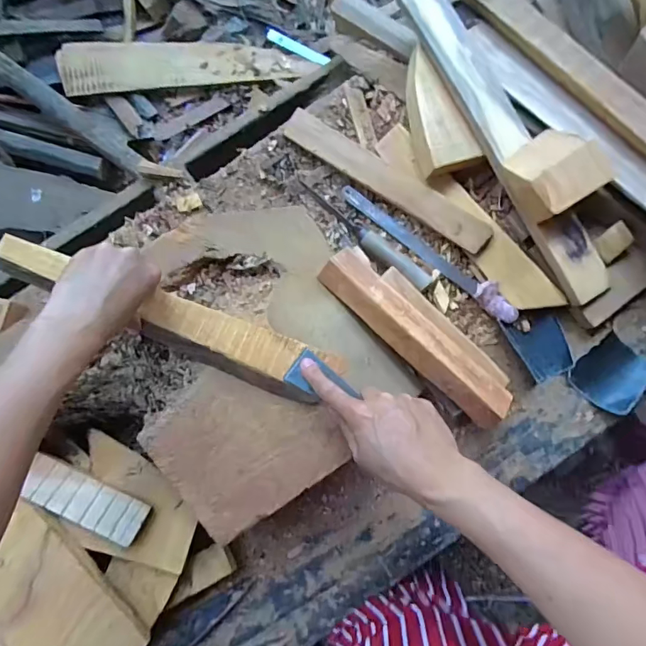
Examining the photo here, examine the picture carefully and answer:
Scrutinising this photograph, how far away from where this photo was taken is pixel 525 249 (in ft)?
2.17

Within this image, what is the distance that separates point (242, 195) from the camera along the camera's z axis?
0.69m

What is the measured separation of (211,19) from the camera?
4.343 ft

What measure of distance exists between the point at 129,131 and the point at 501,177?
3.507ft

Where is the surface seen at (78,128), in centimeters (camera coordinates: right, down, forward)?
(-63.7, -50.6, 119.8)

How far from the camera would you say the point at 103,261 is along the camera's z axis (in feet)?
1.29

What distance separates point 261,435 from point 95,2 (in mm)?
1463

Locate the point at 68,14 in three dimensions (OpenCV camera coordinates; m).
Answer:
(-0.721, -0.876, 1.306)

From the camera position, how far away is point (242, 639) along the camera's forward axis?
602 mm

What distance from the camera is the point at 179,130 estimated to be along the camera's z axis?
129.6 cm

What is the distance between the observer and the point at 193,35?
1.33 meters

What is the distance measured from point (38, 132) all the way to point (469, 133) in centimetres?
117.5

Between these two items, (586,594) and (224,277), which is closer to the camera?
(586,594)

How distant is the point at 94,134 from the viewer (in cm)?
120.5

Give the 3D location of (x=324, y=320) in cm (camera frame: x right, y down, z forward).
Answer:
(0.2, -0.3, 57.5)

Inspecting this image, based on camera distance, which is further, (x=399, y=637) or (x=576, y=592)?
(x=399, y=637)

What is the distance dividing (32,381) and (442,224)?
1.738ft

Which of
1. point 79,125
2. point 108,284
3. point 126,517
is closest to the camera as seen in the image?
point 108,284

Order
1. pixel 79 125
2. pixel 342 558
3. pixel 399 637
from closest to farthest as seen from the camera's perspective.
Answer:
1. pixel 399 637
2. pixel 342 558
3. pixel 79 125

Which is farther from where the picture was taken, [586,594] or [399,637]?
[399,637]

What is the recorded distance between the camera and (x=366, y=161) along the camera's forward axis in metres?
0.68

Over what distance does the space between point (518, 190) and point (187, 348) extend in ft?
1.51

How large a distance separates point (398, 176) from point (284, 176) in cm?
16.9
